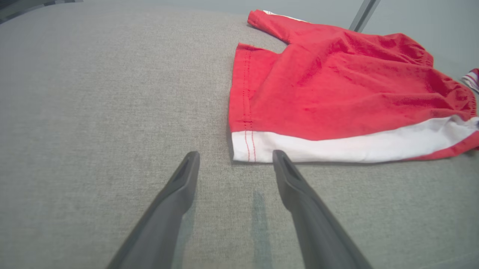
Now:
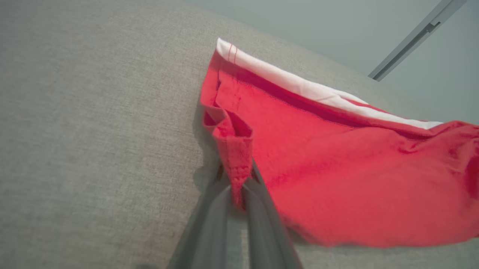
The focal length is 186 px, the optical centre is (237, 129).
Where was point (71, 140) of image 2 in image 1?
[138, 76]
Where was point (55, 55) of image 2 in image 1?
[109, 43]
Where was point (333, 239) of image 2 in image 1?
[301, 101]
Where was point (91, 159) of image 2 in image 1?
[152, 82]
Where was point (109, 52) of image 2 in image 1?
[140, 38]
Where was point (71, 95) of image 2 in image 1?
[129, 59]
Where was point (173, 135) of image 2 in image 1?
[193, 68]
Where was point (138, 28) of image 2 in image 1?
[151, 23]
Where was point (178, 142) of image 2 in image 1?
[197, 71]
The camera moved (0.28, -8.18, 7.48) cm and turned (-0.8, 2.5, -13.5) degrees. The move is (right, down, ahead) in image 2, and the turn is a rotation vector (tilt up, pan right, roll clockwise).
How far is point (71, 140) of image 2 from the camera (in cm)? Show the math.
Same point in image 1: (138, 76)
Lens distortion: small
Corrected for the turn = (138, 76) rotated by (0.8, -2.5, 13.5) degrees = (143, 49)
Parallax in y = 49 - 140 = -91 px
Pixels from centre = 49 - 129 = -80 px
Depth = (focal length * move down - pixels from centre * move ahead) / parallax = (186 * (-8.18) - (-80) * 7.48) / (-91) = (-1521.48 - (-598.4)) / (-91) = -923.08 / (-91) = 10.1 cm
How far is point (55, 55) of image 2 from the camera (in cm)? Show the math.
Same point in image 1: (109, 43)
Lens distortion: too large to triangulate
Depth by eye ≈ 12.8 cm
